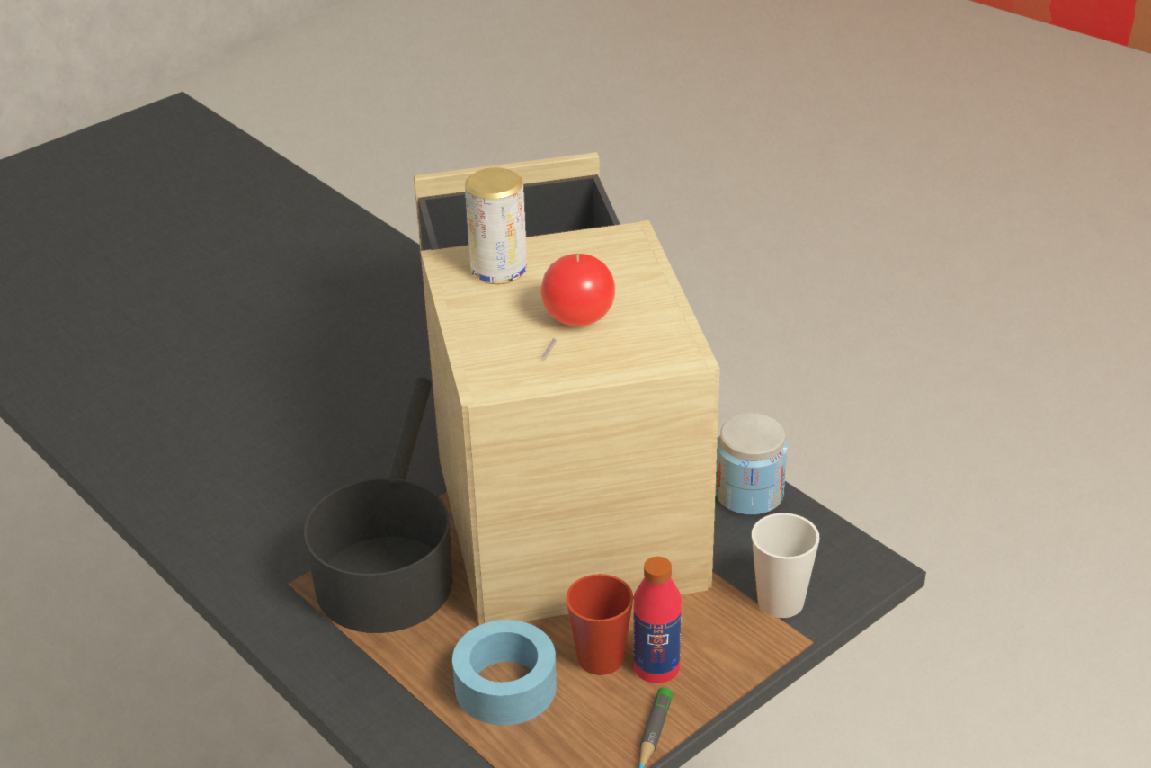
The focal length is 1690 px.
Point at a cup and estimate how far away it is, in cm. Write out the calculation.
Location: (783, 562)
Edge pixels: (785, 513), (785, 617)
Apparent size = 617 − 513 = 104 px
True size ≈ 12.0 cm
Distance = focal length × true size ÷ apparent size = 1690 × 12.0 ÷ 104 = 195.0 cm
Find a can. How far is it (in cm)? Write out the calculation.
Location: (495, 225)
Edge pixels: (493, 167), (499, 283)
Apparent size = √((499 − 493)² + (283 − 167)²) = 116 px
True size ≈ 13.3 cm
Distance = focal length × true size ÷ apparent size = 1690 × 13.3 ÷ 116 = 193.8 cm
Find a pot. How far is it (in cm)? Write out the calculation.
Location: (382, 543)
Edge pixels: (308, 517), (441, 500)
Apparent size = √((441 − 308)² + (517 − 500)²) = 134 px
True size ≈ 16.0 cm
Distance = focal length × true size ÷ apparent size = 1690 × 16.0 ÷ 134 = 201.8 cm
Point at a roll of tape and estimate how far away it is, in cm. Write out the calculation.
Location: (507, 695)
Edge pixels: (500, 621), (509, 724)
Apparent size = √((509 − 500)² + (724 − 621)²) = 103 px
True size ≈ 12.0 cm
Distance = focal length × true size ÷ apparent size = 1690 × 12.0 ÷ 103 = 196.9 cm
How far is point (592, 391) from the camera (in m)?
1.80
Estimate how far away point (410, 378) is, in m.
2.37
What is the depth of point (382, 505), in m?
2.07
